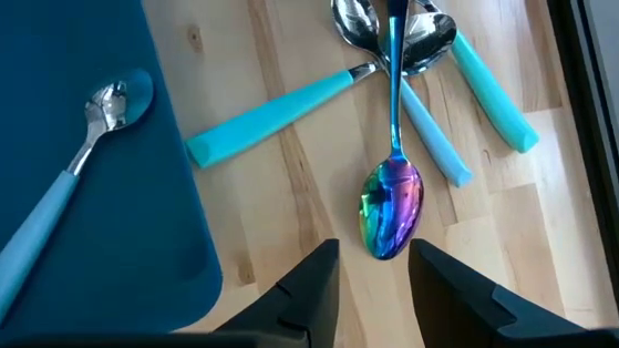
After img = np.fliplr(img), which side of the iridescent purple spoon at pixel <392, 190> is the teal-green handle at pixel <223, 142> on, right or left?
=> Right
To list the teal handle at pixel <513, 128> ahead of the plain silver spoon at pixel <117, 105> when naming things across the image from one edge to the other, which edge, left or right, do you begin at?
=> Right
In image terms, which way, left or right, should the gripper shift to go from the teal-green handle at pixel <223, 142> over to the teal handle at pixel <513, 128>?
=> Right
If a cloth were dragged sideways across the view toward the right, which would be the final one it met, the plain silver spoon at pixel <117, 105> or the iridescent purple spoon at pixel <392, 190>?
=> The iridescent purple spoon
